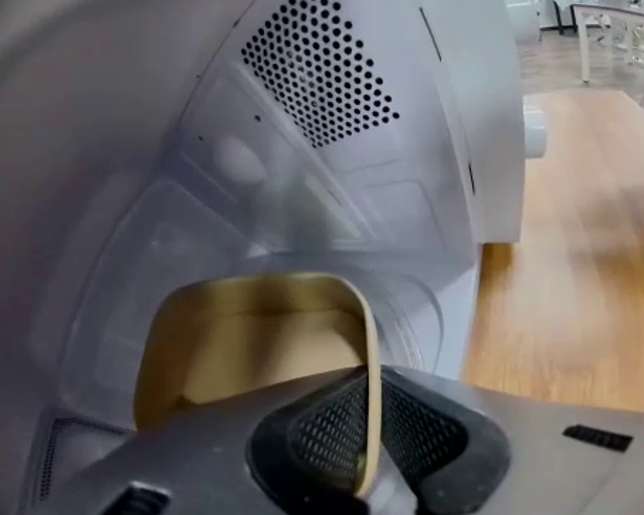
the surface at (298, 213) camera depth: 17.9 centimeters
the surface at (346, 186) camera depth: 12.7 centimeters
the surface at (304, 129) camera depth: 10.4 centimeters
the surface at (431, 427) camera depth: 5.9 centimeters
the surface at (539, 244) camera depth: 13.3 centimeters
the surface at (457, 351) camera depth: 11.3 centimeters
